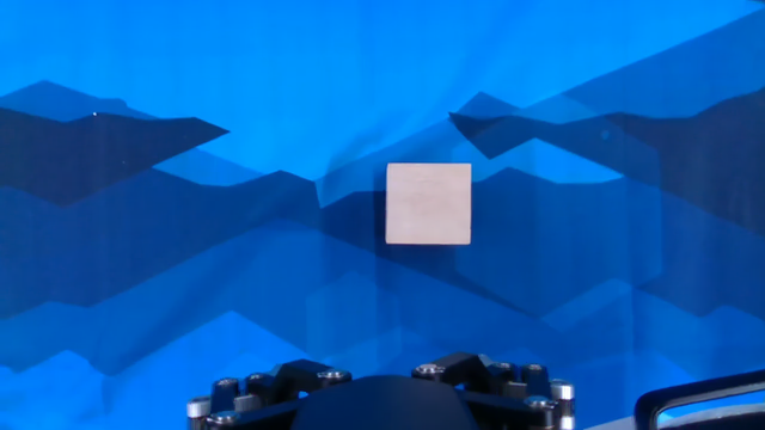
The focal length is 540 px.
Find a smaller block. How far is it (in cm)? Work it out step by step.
Position in the image: (428, 207)
Edges: (386, 204), (470, 204)
Span in the image = 470 - 386 = 84 px
Actual span ≈ 6.0 cm
Distance from the camera = focal length × actual span / span in the image = 540 × 6.0 / 84 = 38.6 cm
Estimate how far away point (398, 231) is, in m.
0.389
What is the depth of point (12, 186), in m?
0.446
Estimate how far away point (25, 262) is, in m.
0.447
